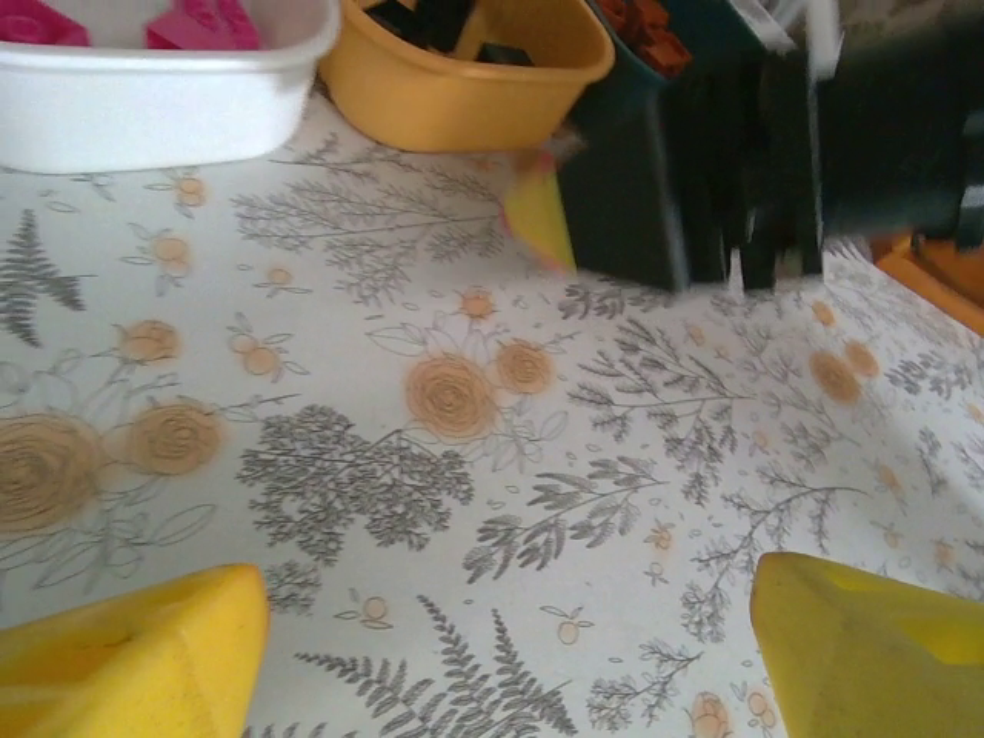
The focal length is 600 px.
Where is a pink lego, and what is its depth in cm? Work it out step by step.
Pixel: (231, 29)
Edges: (148, 25), (252, 25)
Span in the image = 252 - 148 = 104 px
Actual span ~ 5.0 cm
Depth = focal length * actual span / span in the image = 600 * 5.0 / 104 = 28.8 cm
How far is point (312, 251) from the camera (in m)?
0.267
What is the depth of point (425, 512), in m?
0.226
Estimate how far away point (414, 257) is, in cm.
28.9
